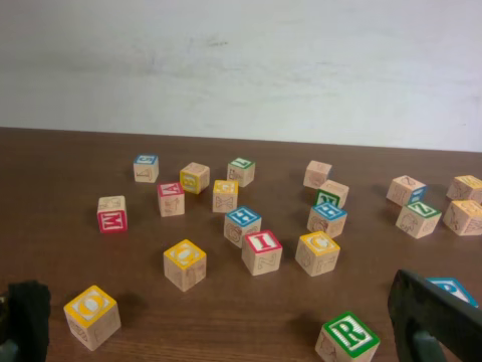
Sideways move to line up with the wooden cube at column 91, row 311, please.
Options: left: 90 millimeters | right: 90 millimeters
left: 90 millimeters
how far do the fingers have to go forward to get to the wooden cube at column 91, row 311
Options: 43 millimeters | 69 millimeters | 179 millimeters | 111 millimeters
111 millimeters
